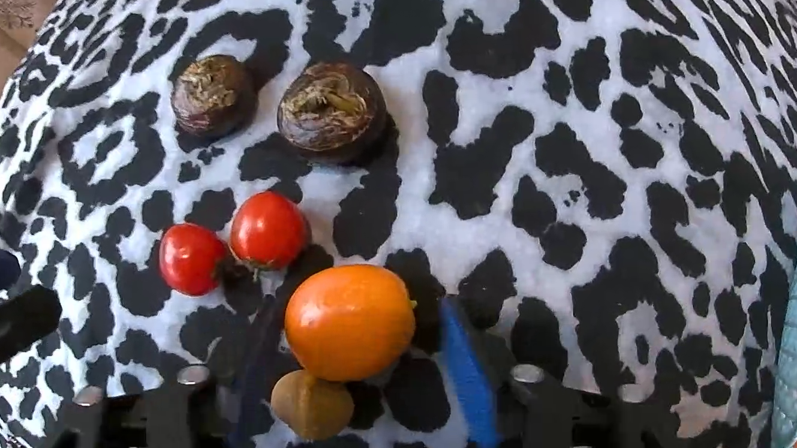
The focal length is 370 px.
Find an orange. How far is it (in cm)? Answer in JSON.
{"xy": [349, 320], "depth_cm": 10.2}
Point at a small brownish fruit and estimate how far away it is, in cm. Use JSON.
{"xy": [212, 98], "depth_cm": 14.5}
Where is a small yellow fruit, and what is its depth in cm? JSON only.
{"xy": [312, 406], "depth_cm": 10.6}
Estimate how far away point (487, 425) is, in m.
0.066
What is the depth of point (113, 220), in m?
0.164
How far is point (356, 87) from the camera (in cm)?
12.8
